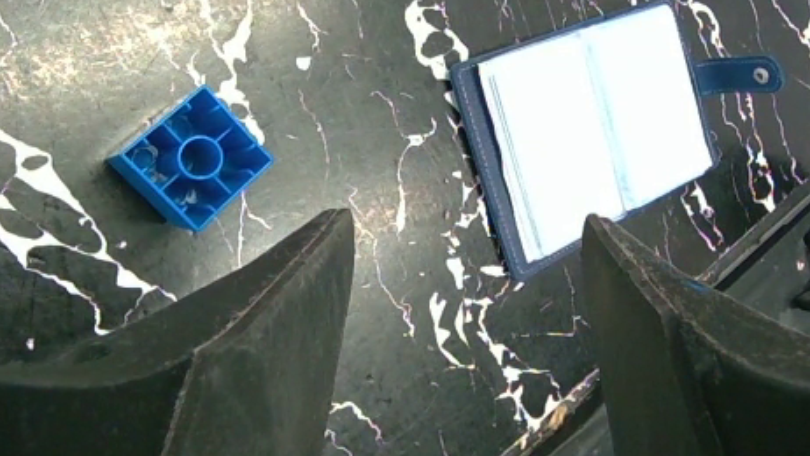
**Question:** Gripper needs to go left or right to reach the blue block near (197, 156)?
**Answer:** left

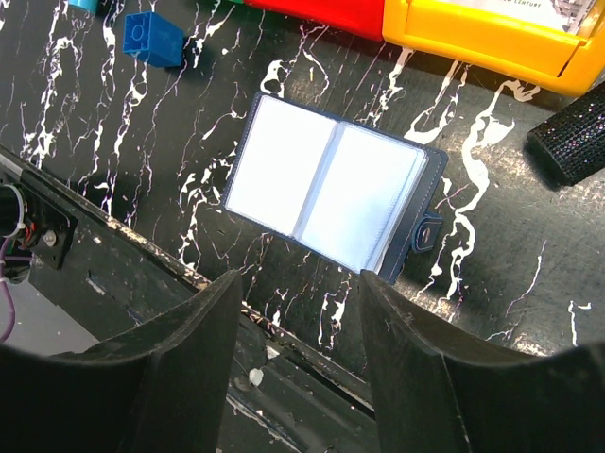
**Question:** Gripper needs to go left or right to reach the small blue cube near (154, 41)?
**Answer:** left

